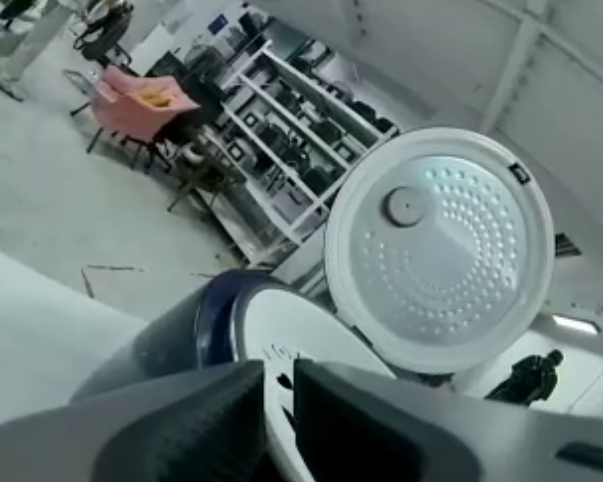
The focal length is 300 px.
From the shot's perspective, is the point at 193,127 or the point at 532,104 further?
the point at 193,127

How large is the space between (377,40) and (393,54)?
23.9cm

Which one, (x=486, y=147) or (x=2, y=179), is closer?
(x=486, y=147)

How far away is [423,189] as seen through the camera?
305mm

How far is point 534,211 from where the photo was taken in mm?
288

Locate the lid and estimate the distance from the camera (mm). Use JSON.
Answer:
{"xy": [441, 248], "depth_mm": 307}

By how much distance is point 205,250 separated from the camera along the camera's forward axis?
234.6cm

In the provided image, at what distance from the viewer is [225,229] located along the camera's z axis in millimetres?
2919

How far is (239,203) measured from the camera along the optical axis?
2.94 metres

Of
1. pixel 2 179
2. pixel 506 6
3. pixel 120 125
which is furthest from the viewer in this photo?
pixel 120 125

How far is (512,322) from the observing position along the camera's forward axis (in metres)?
0.29

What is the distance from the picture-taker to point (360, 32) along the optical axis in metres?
2.93

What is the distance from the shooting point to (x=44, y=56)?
224.2cm

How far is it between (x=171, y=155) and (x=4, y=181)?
1809 millimetres

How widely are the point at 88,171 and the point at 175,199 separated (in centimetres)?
75.8

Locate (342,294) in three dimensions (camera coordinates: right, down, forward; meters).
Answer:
(0.041, 0.055, 0.303)

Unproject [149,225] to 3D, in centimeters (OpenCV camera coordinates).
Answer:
(-107.8, -10.3, 196.7)

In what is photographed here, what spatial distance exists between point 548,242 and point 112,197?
2.22 m
